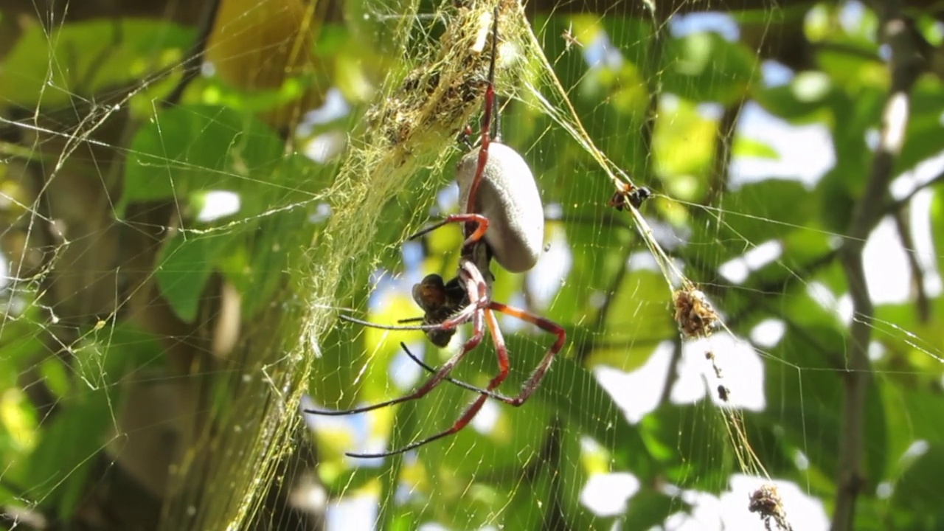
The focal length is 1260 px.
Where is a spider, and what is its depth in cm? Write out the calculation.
Position in the image: (467, 295)
Edge pixels: (437, 439), (498, 12)
Size in pixels = √((498 - 437)² + (439 - 12)²) = 431 px
Actual size ≈ 6.7 cm
Distance from the camera = focal length × actual size / size in pixels = 1260 × 6.7 / 431 = 19.6 cm
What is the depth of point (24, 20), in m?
0.298
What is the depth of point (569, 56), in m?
0.250
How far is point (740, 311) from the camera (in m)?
0.266
